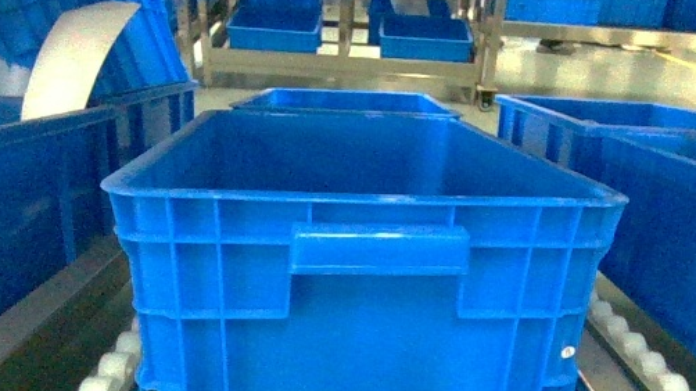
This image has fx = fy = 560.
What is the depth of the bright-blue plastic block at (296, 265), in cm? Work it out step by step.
Actual size ≈ 28.7 cm
Opposite edges: (131, 270), (600, 258)
Size in pixels = √((600 - 131)² + (270 - 258)²) = 469 px
Distance = focal length · actual size / size in pixels = 560 · 28.7 / 469 = 34.3 cm
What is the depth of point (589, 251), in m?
0.350
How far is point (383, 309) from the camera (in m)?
0.349
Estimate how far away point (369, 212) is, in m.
0.319
